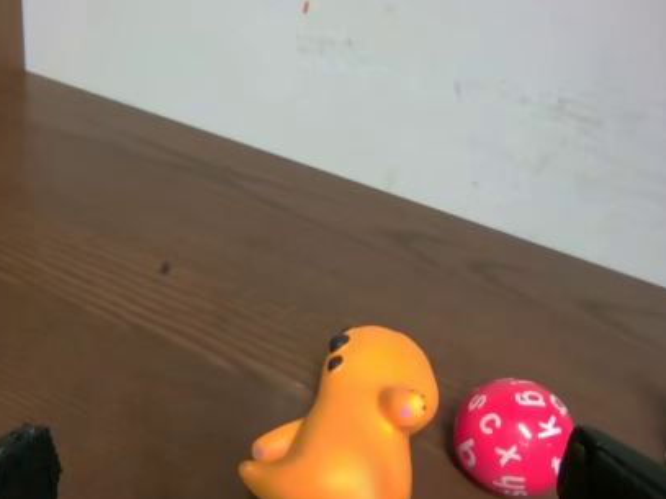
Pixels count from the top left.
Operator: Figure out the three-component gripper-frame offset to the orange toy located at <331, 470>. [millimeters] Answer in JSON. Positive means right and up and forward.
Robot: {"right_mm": 13, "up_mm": -101, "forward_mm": 91}
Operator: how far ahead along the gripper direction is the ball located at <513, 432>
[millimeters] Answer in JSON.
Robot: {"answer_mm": 143}
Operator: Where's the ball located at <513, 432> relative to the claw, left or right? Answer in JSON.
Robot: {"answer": "right"}
